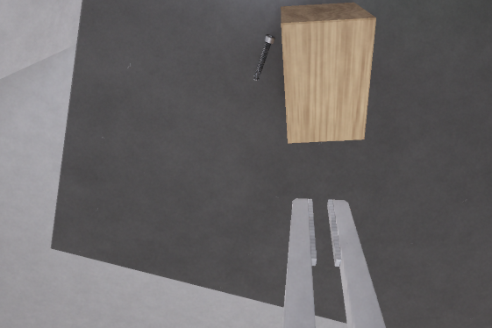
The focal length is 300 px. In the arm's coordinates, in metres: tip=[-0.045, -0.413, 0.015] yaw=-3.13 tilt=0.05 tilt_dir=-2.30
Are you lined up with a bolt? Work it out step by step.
Bolt: at (261, 60)
Where the gripper would land: (302, 94)
Offset right in the image ≈ -0.034 m
Offset up in the image ≈ 0.004 m
Image right, in the arm's axes = (cos(yaw), sin(yaw)) = (cos(-3.13), sin(-3.13)) = (-1.000, -0.012)
Image up, in the arm's axes = (-sin(yaw), cos(yaw)) = (0.012, -1.000)
Move = offset right · image right + offset up · image up = -0.034 · (-1.000, -0.012) + 0.004 · (0.012, -1.000) = (0.034, -0.004) m
Target = tip + move = (-0.045, -0.413) + (0.034, -0.004) = (-0.011, -0.417) m
Length of the move = √(0.034² + (-0.004)²) = 0.034 m
Lined up (within 0.02 m)? 0.034 ≥ 0.02, so no
